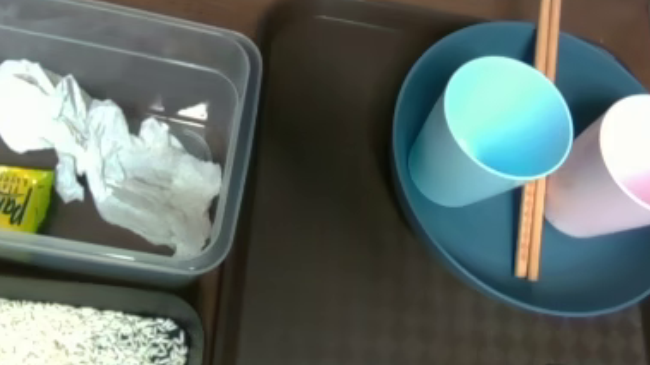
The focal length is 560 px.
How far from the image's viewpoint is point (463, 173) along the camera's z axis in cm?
33.1

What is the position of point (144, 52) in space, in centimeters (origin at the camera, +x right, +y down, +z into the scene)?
(-10.0, -7.2, 30.2)

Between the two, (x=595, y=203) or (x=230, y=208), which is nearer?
(x=230, y=208)

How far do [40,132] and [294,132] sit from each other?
0.165m

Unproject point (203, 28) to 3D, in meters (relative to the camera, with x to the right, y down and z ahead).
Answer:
(-0.064, -0.080, 0.287)

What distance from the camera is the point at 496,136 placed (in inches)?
14.76

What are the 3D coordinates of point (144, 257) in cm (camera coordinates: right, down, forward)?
(-8.4, 3.5, 25.0)

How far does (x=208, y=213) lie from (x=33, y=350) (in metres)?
0.127

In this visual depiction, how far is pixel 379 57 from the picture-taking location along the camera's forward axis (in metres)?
0.429

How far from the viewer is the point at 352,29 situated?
43.2 centimetres

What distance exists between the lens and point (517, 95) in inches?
13.75

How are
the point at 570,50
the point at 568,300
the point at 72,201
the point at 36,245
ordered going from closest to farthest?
the point at 36,245, the point at 72,201, the point at 568,300, the point at 570,50

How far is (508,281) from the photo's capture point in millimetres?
377

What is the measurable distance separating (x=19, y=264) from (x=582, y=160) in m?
0.340

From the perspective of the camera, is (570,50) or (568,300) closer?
(568,300)

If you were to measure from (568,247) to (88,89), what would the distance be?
0.335 m

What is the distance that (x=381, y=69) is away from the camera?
0.425 meters

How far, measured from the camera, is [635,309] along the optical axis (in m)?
0.401

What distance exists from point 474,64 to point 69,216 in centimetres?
25.6

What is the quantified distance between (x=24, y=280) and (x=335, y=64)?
10.12 inches

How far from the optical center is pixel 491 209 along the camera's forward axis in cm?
39.8

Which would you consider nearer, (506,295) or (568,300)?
(506,295)

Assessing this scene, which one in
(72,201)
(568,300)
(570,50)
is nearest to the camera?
(72,201)
